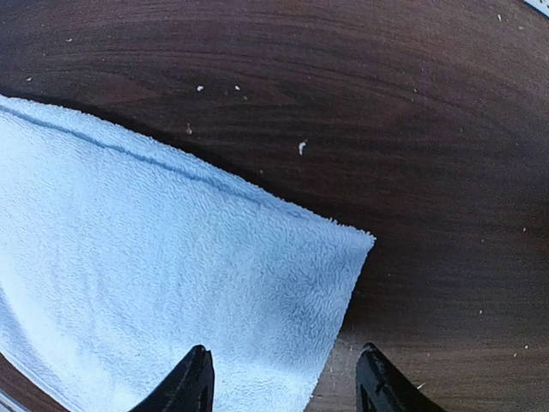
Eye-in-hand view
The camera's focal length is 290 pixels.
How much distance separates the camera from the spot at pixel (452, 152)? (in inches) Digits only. 5.7
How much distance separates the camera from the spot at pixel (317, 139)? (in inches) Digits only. 5.8
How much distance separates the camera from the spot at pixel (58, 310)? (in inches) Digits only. 5.3
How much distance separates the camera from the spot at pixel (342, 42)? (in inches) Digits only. 5.9
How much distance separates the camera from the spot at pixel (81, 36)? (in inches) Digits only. 6.2
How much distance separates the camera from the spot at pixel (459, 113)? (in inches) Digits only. 5.7
